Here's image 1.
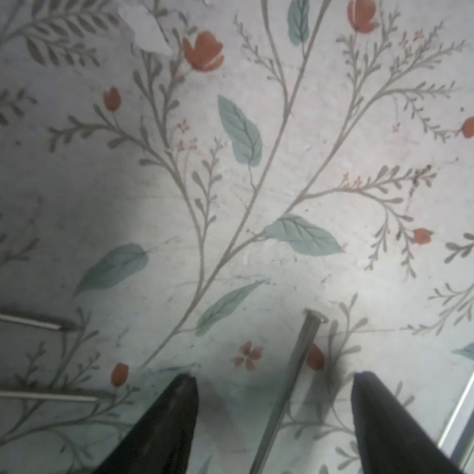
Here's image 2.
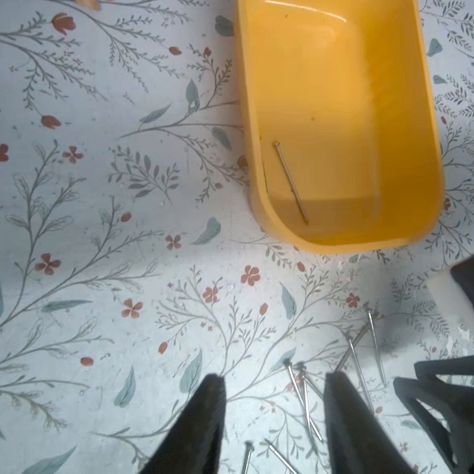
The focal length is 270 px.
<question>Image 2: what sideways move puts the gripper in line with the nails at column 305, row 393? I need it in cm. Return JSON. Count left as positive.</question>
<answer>{"left_cm": -3.0}</answer>
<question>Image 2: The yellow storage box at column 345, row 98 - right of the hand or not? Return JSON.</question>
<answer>{"result": true}</answer>
